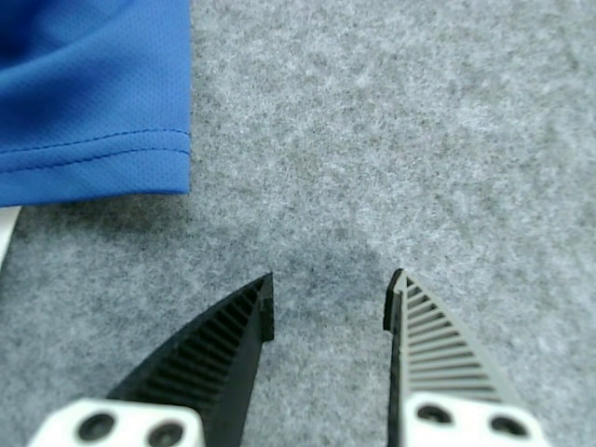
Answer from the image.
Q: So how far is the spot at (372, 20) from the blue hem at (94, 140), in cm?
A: 9.6 centimeters.
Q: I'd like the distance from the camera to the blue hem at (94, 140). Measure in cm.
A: 12.6 centimeters.
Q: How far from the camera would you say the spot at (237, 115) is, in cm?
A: 14.0 centimeters.
